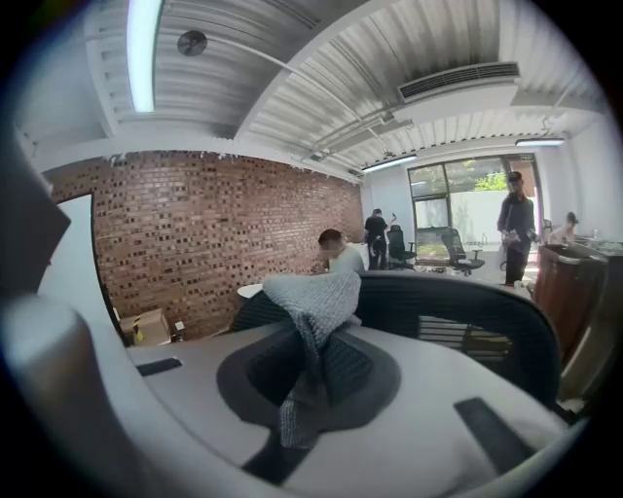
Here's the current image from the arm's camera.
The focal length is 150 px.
Query: Work out how far point x=311, y=180 is from the camera's viewpoint.
Result: Approx. 2.71m
Query: Work out how far point x=285, y=139 is from the camera's viewpoint.
Result: Approx. 2.19m
Query: Work out how far point x=204, y=243 is from the camera's viewpoint.
Result: Approx. 1.49m
Query: Work out how far point x=218, y=320 is from the camera's viewpoint.
Result: Approx. 1.56m
Query: Work out how far point x=289, y=227 is from the camera's viewpoint.
Result: Approx. 2.35m
